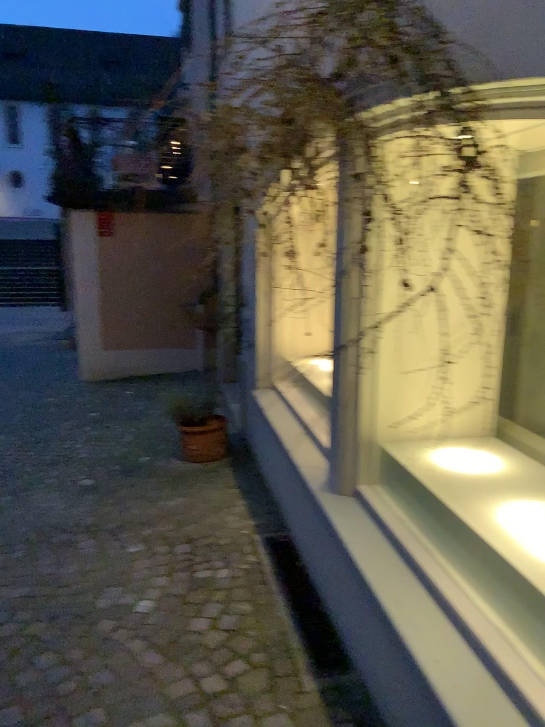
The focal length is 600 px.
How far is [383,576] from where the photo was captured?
5.82ft

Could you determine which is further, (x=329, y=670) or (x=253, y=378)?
(x=253, y=378)

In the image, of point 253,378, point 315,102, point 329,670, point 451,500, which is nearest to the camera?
point 315,102

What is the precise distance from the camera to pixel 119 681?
2.03 meters

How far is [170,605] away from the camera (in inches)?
96.6

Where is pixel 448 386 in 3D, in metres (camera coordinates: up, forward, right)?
(-0.12, 2.34, 0.69)

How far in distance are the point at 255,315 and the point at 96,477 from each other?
1.59 metres

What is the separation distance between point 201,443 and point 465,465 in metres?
2.52

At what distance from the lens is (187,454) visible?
14.1 feet

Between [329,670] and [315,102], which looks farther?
[329,670]

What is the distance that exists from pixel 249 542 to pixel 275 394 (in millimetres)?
900

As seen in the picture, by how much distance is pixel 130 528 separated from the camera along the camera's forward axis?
3256 mm

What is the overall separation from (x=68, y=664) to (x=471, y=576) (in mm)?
1450

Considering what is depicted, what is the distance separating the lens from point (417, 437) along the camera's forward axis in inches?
91.5

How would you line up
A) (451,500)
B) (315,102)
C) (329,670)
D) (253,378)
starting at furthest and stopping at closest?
(253,378), (329,670), (451,500), (315,102)

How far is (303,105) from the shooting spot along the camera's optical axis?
1595 mm

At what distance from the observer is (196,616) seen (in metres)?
2.36

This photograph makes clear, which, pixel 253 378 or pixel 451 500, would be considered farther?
pixel 253 378

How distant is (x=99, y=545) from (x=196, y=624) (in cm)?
97

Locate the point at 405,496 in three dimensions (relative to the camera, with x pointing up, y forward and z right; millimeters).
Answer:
(-463, 1971, 440)

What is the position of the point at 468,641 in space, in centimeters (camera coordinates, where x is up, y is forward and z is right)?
(-67, 141, 46)

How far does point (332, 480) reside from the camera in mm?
2340

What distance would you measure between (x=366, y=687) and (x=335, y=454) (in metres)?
0.79
